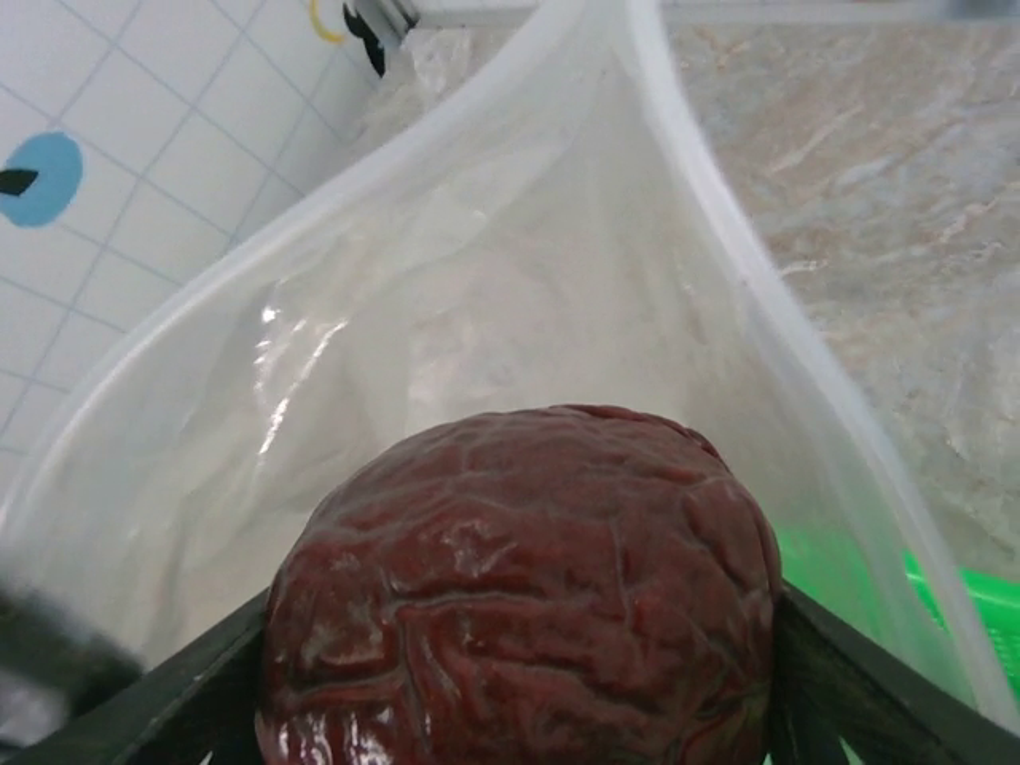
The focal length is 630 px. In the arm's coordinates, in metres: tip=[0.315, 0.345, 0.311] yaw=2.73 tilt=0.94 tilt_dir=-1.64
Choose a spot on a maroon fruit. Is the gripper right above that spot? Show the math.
Maroon fruit: pixel (518, 590)
Spot straight below the gripper: (529, 611)
Gap right in the image ≈ 0.010 m
Gap up in the image ≈ 0.001 m
Image right, in the arm's axes = (cos(yaw), sin(yaw)) = (cos(2.73), sin(2.73)) = (-0.916, 0.400)
Image up, in the arm's axes = (-sin(yaw), cos(yaw)) = (-0.400, -0.916)
Move = gap right × image right + gap up × image up = 0.010 × (-0.916, 0.400) + 0.001 × (-0.400, -0.916) = (-0.010, 0.003) m
New position = tip + move = (0.315, 0.345) + (-0.010, 0.003) = (0.305, 0.348) m
Distance to move = √((-0.010)² + 0.003²) = 0.010 m
Lined up (within 0.02 m)? 0.010 < 0.02, so yes
